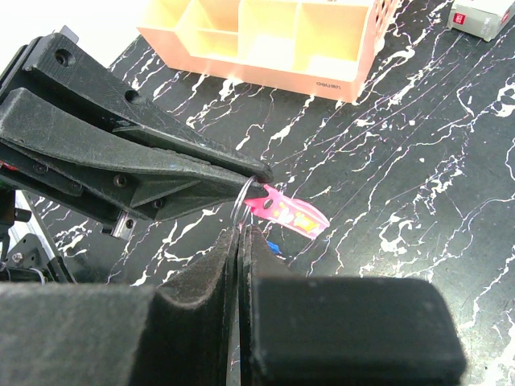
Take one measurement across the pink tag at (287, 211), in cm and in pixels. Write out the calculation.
True size ≈ 1.6 cm
Endpoints: (282, 224), (293, 198)
Size in pixels = √((293 - 282)² + (224 - 198)²) = 28 px
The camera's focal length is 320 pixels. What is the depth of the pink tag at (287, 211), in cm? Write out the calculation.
Depth = focal length · true size / size in pixels = 320 · 1.6 / 28 = 18.3 cm
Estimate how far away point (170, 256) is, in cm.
40.6
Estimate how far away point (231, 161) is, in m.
0.163
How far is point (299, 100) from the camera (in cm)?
42.5
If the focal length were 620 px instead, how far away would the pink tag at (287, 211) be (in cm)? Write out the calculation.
Depth = focal length · true size / size in pixels = 620 · 1.6 / 28 = 35.4 cm
